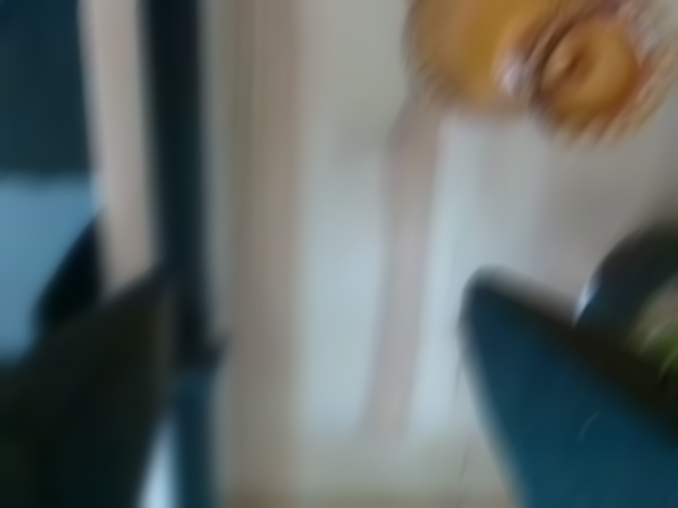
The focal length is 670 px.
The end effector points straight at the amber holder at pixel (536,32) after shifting 63 mm to the right and 37 mm up.
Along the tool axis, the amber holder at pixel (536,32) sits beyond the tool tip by 94 mm.
